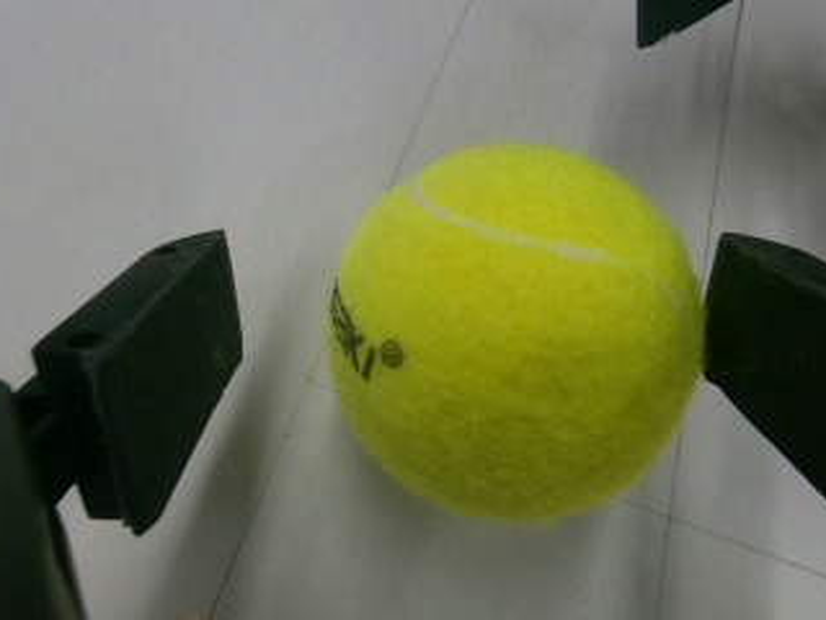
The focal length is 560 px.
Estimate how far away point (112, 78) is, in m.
0.142
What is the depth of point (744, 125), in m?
0.191
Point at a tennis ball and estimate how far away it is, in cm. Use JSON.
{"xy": [514, 321], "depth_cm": 7.5}
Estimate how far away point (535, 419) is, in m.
0.075
